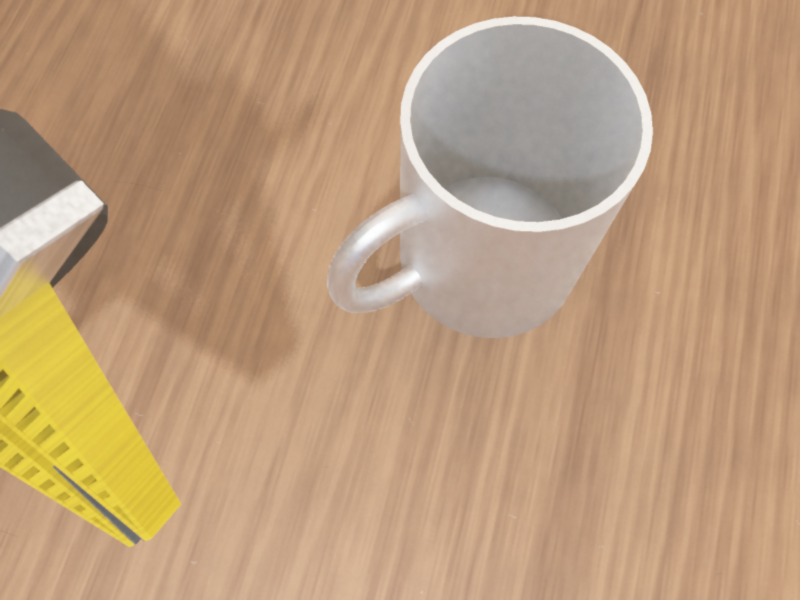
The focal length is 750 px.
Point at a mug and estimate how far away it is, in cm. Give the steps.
Position in the image: (508, 157)
Endpoints: (441, 323), (568, 25)
Size in pixels = sqrt((568 - 441)^2 + (323 - 25)^2) = 324 px
Physical size: about 12.6 cm
Depth = focal length * physical size / size in pixels = 750 * 12.6 / 324 = 29.2 cm
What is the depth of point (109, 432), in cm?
15.7
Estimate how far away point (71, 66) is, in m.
0.37
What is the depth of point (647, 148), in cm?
23.1
